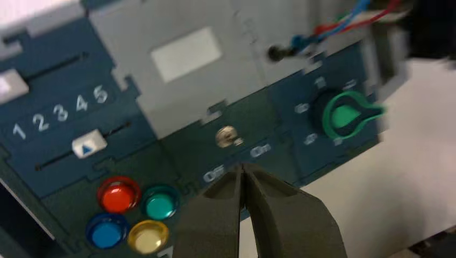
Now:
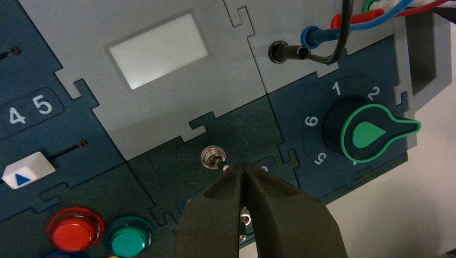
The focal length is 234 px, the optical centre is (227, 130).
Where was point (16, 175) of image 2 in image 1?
[83, 146]
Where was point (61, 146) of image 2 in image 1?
[112, 127]
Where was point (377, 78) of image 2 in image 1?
[351, 74]
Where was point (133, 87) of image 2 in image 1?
[166, 81]
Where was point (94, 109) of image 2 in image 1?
[137, 98]
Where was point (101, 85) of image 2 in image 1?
[144, 80]
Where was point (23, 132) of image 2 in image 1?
[85, 115]
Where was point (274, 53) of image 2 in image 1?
[271, 55]
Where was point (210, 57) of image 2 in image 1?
[223, 58]
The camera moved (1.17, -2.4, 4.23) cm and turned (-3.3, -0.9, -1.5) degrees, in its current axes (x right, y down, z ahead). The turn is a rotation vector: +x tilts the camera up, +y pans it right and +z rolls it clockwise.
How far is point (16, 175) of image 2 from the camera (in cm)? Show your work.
Match in image 1: (83, 146)
Lens distortion: small
Corrected for the turn = (83, 146) rotated by (3.3, 0.9, 1.5) degrees = (88, 129)
Disparity in x = 88 - 16 = 72 px
Pixels from centre = 88 - 227 = -139 px
Depth = (focal length * move right - pixels from centre * move ahead) / disparity = (234 * 1.17 - (-139) * 4.23) / 72 = (273.78 - (-587.97)) / 72 = 861.75 / 72 = 12.0 cm
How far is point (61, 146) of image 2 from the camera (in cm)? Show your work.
Match in image 1: (112, 127)
Lens distortion: small
Corrected for the turn = (112, 127) rotated by (3.3, 0.9, 1.5) degrees = (117, 111)
Disparity in x = 117 - 61 = 56 px
Pixels from centre = 117 - 227 = -110 px
Depth = (focal length * move right - pixels from centre * move ahead) / disparity = (234 * 1.17 - (-110) * 4.23) / 56 = (273.78 - (-465.3)) / 56 = 739.08 / 56 = 13.2 cm
